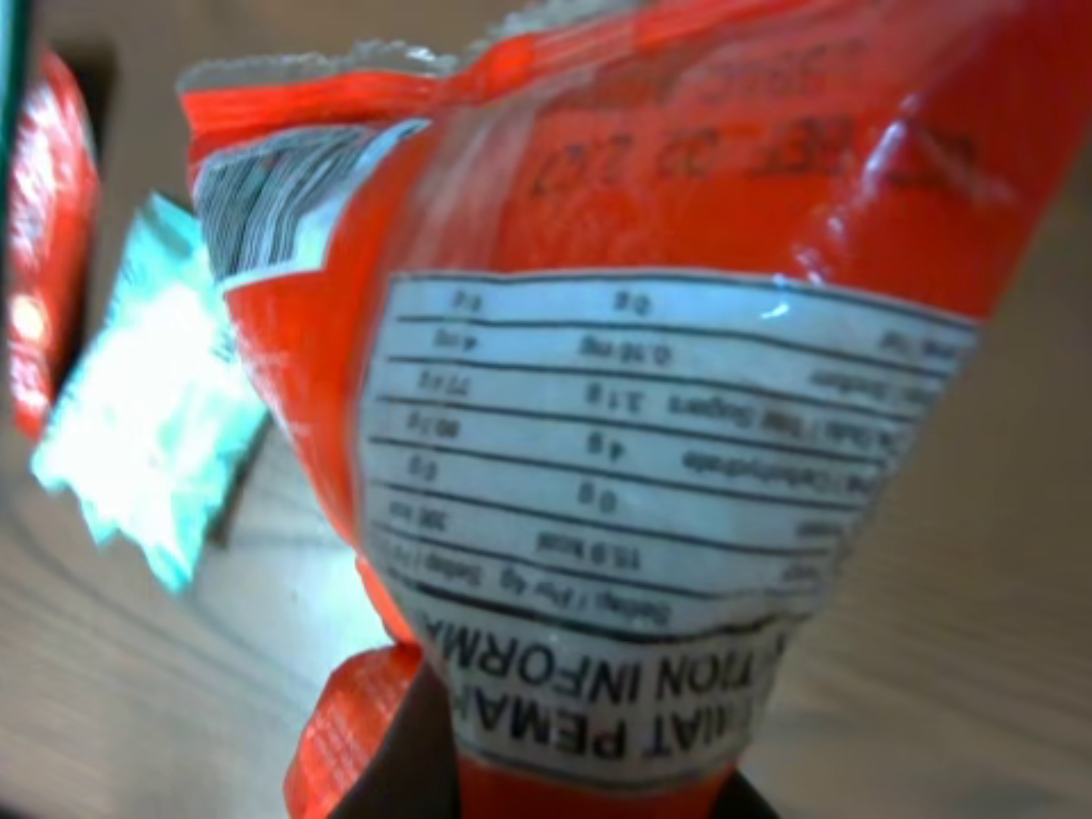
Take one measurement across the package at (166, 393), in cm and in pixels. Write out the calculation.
Physical span ≈ 7.0 cm
Edges: (83, 358), (256, 432)
Apparent span = √((256 − 83)² + (432 − 358)²) = 188 px
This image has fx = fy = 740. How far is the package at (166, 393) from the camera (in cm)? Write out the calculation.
Distance from the camera = focal length × physical span / apparent span = 740 × 7.0 / 188 = 27.6 cm
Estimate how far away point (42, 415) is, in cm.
30.1
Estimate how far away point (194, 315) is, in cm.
26.9
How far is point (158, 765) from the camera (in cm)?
33.7
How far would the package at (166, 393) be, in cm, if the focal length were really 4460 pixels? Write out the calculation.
Distance from the camera = focal length × physical span / apparent span = 4460 × 7.0 / 188 = 166.1 cm
